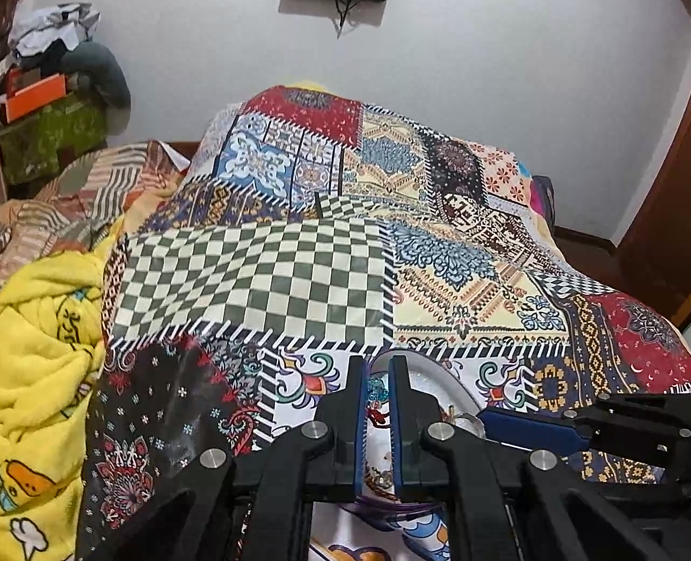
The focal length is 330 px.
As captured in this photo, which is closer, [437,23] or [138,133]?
[437,23]

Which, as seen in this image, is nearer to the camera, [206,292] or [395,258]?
[206,292]

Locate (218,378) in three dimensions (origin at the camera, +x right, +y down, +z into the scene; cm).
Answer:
(-8.3, 6.2, 19.5)

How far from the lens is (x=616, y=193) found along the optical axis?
1.503m

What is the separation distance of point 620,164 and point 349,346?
6.899ft

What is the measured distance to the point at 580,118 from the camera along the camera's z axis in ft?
3.987

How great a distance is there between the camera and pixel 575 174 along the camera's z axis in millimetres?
1447

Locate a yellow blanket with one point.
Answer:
(23, 367)

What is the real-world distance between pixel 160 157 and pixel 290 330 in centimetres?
78.6

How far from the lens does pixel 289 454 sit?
0.071 metres

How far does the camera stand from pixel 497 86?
3.848ft

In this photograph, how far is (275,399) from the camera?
192mm

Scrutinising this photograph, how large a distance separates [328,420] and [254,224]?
24.6 centimetres

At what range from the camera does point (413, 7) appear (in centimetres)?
95.6

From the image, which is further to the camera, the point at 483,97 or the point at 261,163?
the point at 483,97

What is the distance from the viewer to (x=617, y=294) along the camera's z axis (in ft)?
1.171

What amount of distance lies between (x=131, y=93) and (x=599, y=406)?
1762 mm

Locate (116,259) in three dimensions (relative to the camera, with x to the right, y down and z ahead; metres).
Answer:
(-0.250, -0.023, 0.294)
